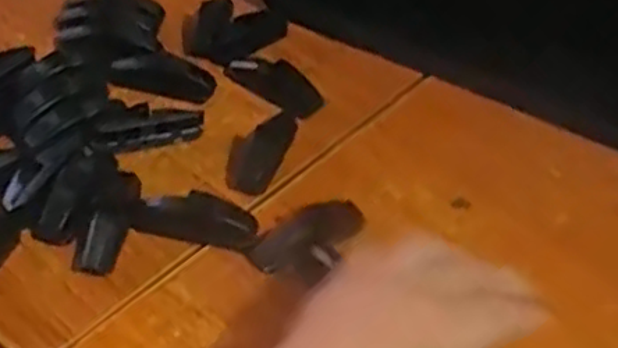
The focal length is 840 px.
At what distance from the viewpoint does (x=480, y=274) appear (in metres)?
0.392

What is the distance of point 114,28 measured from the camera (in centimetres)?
59.0

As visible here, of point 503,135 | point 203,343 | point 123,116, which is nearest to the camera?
point 203,343

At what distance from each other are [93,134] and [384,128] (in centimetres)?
19.9

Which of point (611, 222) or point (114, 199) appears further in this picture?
point (611, 222)

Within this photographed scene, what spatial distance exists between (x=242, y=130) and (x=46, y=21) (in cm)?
18.2

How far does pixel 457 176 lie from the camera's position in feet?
1.850

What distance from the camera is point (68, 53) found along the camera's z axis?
556mm

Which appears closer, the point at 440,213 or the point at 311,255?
the point at 311,255

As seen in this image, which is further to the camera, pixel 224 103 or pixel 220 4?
pixel 220 4

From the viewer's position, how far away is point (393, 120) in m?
0.590

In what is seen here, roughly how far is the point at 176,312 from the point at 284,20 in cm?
28.3

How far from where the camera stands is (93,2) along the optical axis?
610mm

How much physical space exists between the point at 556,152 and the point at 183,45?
0.277m

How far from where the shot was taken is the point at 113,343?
1.407ft

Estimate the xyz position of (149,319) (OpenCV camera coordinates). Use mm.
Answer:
(-84, 77, 440)

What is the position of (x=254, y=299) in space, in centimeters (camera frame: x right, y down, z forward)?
(-3.0, 7.0, 46.2)

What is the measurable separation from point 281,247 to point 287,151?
0.093 metres

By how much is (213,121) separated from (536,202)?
0.219 m

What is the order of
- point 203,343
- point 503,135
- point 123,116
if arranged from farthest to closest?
point 503,135
point 123,116
point 203,343

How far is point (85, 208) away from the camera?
46.6 cm

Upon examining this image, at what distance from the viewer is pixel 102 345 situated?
42.7 cm

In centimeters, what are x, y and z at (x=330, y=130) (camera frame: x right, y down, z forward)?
(1.5, -3.0, 57.5)
